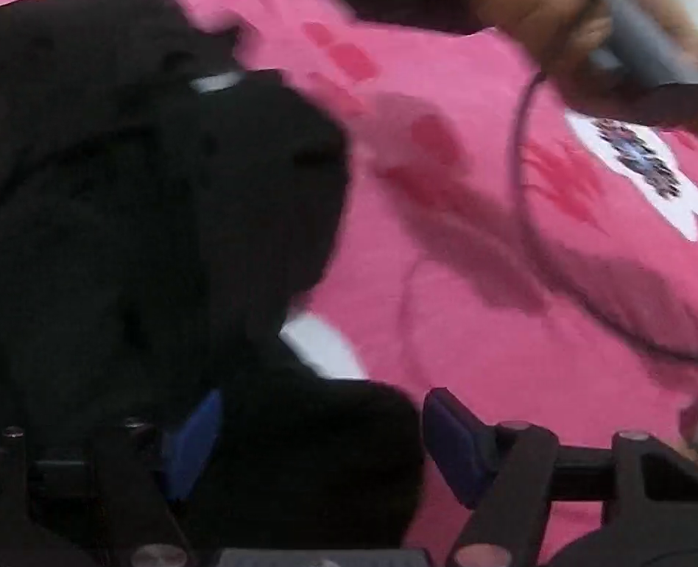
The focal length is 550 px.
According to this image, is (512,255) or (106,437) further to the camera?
(512,255)

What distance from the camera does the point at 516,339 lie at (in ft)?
0.902

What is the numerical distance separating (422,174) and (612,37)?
0.158m

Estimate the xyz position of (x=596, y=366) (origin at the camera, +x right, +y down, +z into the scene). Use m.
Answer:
(0.141, 0.048, 0.292)

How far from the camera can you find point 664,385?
0.312m

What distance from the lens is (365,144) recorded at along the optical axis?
1.053 ft

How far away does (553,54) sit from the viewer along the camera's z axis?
0.203 meters

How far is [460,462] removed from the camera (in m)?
0.113

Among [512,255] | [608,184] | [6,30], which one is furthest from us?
[608,184]

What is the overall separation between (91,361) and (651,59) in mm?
228

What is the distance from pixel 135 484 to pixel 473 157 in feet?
1.104

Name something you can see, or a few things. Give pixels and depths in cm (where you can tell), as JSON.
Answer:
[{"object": "crumpled black garment", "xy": [96, 177]}, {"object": "cable", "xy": [624, 334]}, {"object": "pink blanket", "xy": [464, 223], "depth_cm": 31.7}]

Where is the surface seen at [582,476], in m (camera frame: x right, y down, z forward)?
(0.042, 0.034, 0.088)

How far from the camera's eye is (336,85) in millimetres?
349

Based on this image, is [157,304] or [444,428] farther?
[157,304]

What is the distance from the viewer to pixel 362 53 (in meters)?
0.395

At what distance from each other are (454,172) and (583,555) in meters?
0.307

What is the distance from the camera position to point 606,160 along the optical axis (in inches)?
19.21
